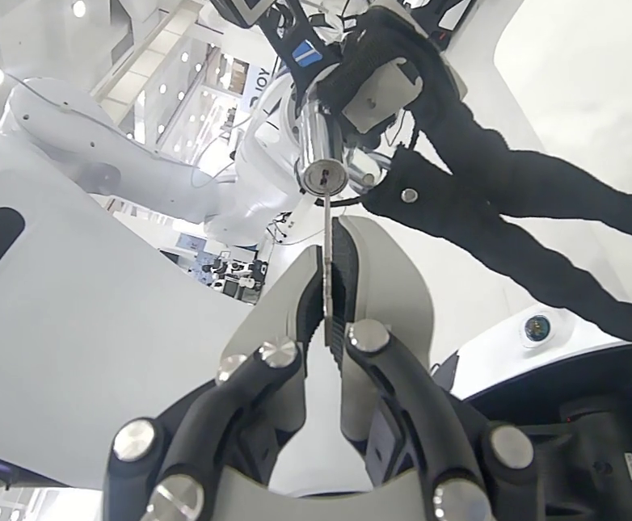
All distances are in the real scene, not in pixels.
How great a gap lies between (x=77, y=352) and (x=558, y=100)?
548 millimetres

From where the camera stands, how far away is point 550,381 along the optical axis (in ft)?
2.264

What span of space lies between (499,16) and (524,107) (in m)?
1.604

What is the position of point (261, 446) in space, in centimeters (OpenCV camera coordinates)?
(-1.1, 3.9, 8.4)

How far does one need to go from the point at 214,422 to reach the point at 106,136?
521mm

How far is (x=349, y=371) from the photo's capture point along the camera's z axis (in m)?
0.091

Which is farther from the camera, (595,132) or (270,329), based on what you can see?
(595,132)

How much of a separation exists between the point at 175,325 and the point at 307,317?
0.988 ft

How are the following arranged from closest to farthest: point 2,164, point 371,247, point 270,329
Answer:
point 270,329
point 371,247
point 2,164

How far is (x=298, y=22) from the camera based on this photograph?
9.96 inches

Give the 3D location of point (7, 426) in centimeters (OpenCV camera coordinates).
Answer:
(-22.3, 12.1, 27.1)

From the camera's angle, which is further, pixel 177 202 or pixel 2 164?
pixel 177 202

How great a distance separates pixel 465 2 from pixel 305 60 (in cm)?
209.9

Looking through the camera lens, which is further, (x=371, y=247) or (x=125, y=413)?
(x=125, y=413)

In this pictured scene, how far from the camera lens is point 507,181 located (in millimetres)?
183

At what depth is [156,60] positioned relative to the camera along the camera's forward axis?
5016mm

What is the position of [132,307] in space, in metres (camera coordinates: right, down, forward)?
(-0.167, 0.042, 0.355)

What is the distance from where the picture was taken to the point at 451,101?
16.3cm

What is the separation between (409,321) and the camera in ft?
0.345

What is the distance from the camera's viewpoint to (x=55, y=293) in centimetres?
31.1

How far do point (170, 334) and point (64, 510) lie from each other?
196.77 inches

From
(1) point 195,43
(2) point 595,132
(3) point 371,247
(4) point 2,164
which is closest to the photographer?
(3) point 371,247

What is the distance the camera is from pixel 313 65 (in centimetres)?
27.3
